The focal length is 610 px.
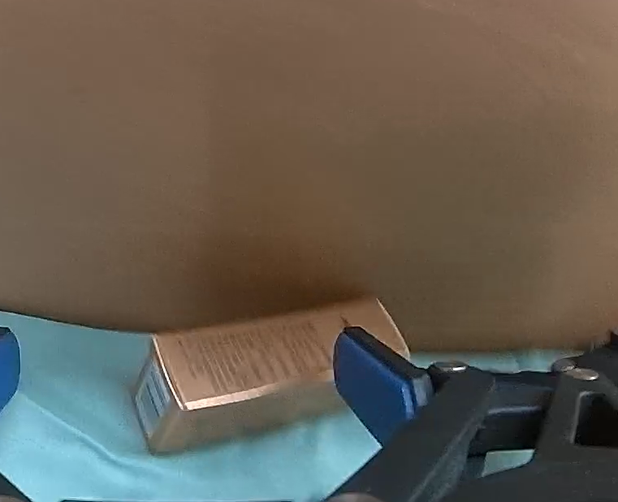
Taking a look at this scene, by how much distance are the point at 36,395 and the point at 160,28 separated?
0.120m

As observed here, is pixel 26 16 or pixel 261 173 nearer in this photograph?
pixel 26 16

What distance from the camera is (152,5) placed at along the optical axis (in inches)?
5.95

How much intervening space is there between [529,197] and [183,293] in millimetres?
138

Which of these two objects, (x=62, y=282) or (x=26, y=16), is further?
(x=62, y=282)

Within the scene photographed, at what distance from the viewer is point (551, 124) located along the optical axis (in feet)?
0.664

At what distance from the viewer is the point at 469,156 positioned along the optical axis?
0.672ft

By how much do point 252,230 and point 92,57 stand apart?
8.1 centimetres

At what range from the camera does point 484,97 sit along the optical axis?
18.9cm

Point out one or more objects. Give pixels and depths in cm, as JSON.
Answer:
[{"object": "pale green tabletop cloth", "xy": [62, 418], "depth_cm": 17.4}, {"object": "small gold-brown carton", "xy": [265, 370], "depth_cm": 18.2}]

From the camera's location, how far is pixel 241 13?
158 mm

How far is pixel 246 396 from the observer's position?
174 mm

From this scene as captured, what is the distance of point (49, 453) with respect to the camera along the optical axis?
0.535 feet

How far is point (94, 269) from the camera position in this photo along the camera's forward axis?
20.4cm

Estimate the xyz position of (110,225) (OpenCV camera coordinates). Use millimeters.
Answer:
(-66, -8, 193)

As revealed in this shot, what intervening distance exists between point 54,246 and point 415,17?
13.9cm

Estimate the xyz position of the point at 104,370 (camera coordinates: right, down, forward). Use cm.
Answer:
(-6.7, 4.1, 19.3)
